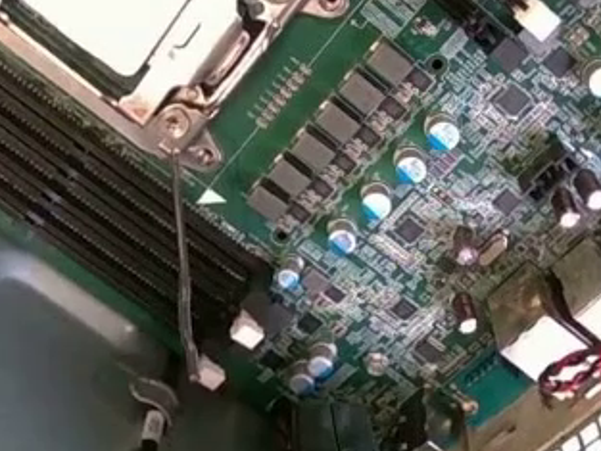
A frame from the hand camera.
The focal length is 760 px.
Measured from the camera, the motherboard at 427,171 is 21.1 centimeters away.
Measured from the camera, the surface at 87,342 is 23.5 centimeters away.
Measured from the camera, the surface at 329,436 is 13.4 centimeters away.
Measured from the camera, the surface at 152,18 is 19.2 centimeters away.
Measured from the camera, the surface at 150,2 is 19.1 centimeters away.
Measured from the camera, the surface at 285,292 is 23.4 centimeters away.
